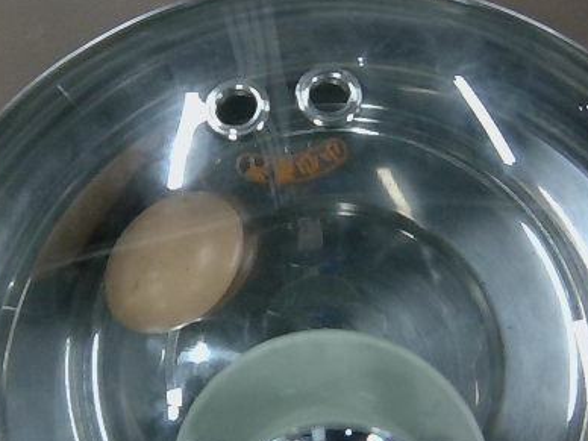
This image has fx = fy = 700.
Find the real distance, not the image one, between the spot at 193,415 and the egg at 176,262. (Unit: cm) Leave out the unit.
10.9
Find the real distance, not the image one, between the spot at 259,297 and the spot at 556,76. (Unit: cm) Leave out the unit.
13.6
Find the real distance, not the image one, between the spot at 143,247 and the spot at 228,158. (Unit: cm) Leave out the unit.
4.5
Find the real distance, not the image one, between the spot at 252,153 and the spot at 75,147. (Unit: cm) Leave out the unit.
6.7
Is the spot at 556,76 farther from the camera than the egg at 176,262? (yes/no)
no
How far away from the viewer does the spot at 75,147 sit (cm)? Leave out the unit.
20.0
